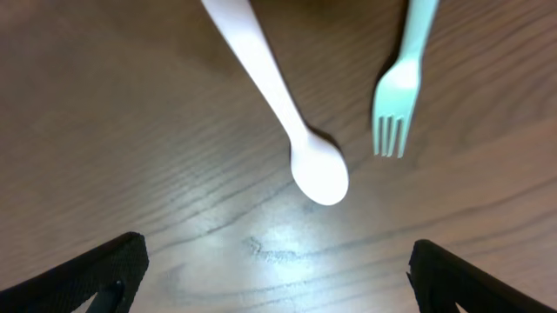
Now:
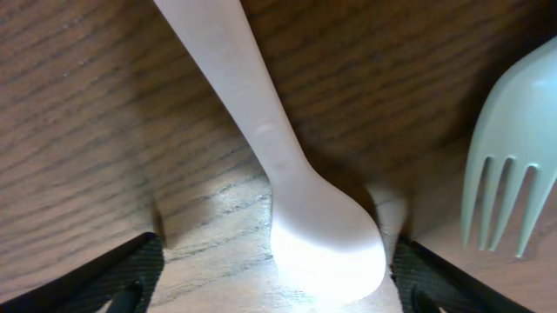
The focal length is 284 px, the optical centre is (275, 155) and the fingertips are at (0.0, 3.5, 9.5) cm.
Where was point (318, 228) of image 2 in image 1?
[314, 156]
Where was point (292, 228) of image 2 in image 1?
[302, 158]
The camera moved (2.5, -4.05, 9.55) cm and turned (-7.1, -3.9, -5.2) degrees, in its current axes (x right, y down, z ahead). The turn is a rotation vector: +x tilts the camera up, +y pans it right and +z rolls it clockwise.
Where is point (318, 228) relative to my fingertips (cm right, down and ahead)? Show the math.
In image 1: (314, 156)
Lens distortion: small
Corrected for the turn = (314, 156) rotated by (7.1, 3.9, 5.2) degrees = (336, 125)
Shift in y = 125 − 228 = -103 px
Pixels from centre = 125 − 155 = -30 px
Depth = (focal length × move down − pixels from centre × move ahead) / shift = (284 × (-4.05) − (-30) × 9.55) / (-103) = (-1150.2 − (-286.5)) / (-103) = -863.7 / (-103) = 8.4 cm
Right of the camera = (x − centre x) × depth / focal length = (318 − 275) × 8.4 / 284 = 1.3 cm
Down from the camera = (y − centre y) × depth / focal length = (228 − 155) × 8.4 / 284 = 2.2 cm
Offset = (right, down, depth) − fingertips = (1.3, 2.2, 8.4) − (0.0, 3.5, 9.5) = (1.3, -1.3, -1.1) cm
If I closed now, would that point be between the fingertips? maybe
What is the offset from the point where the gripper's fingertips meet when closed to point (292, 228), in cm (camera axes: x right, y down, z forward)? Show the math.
In image 1: (302, 158)
Lens distortion: small
Corrected for the turn = (302, 158) rotated by (7.1, 3.9, 5.2) degrees = (323, 126)
Shift in y = 126 − 228 = -102 px
Pixels from centre = 126 − 155 = -29 px
Depth = (focal length × move down − pixels from centre × move ahead) / shift = (284 × (-4.05) − (-29) × 9.55) / (-102) = (-1150.2 − (-276.95)) / (-102) = -873.25 / (-102) = 8.6 cm
Right of the camera = (x − centre x) × depth / focal length = (292 − 275) × 8.6 / 284 = 0.5 cm
Down from the camera = (y − centre y) × depth / focal length = (228 − 155) × 8.6 / 284 = 2.2 cm
Offset = (right, down, depth) − fingertips = (0.5, 2.2, 8.6) − (0.0, 3.5, 9.5) = (0.5, -1.3, -0.9) cm
If I closed now, would that point be between the fingertips? maybe
